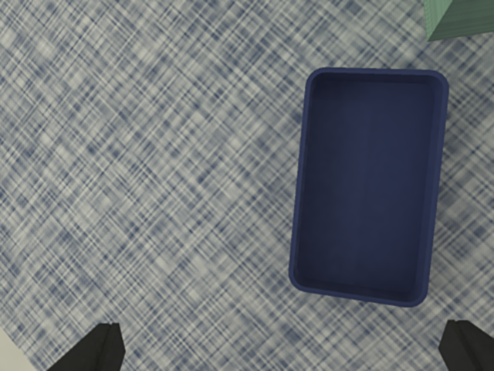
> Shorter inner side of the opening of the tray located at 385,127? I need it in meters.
roughly 0.044 m
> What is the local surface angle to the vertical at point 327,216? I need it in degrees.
roughly 90°
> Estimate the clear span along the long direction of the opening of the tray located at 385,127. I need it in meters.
roughly 0.078 m
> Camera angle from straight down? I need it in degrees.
roughly 13°
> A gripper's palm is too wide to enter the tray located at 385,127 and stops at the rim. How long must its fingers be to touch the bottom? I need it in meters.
roughly 0.013 m
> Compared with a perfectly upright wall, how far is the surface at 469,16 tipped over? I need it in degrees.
roughly 0°
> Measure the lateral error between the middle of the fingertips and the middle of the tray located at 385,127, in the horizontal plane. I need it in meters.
roughly 0.051 m
